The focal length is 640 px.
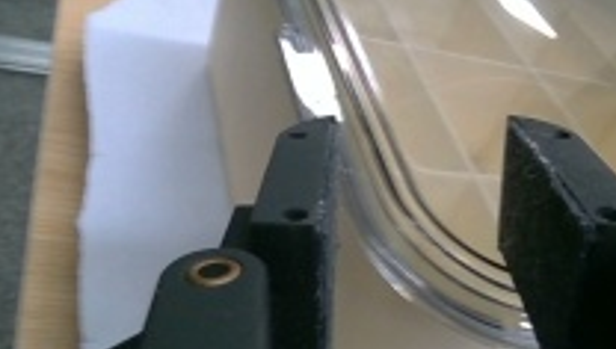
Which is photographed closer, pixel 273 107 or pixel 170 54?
pixel 273 107

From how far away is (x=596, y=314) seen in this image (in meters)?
0.076

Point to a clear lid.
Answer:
(558, 60)

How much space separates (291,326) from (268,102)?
11.3 centimetres

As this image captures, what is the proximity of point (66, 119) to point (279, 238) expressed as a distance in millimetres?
187

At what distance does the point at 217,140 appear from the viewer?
0.233m

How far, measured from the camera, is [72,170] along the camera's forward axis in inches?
8.85

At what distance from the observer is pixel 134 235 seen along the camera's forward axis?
192mm

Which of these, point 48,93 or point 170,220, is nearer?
point 170,220

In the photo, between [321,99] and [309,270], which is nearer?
[309,270]

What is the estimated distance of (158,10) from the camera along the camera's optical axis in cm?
27.9

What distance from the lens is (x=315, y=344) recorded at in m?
0.081

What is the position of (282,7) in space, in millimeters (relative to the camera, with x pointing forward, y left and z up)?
(157, 6, 41)

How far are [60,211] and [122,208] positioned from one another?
1.09 inches

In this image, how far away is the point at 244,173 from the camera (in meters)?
0.203

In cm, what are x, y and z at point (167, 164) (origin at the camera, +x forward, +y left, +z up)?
(21.6, 4.6, 0.4)

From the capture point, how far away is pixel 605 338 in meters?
0.077

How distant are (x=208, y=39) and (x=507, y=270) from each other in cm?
20.2
